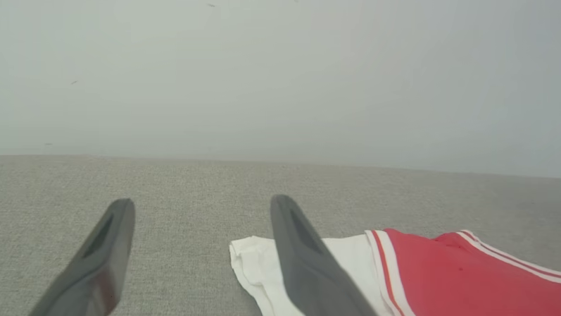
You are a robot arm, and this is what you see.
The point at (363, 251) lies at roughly 11.6 in from the camera.
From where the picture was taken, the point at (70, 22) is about 17.9 in away.
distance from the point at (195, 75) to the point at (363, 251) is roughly 14.2 in
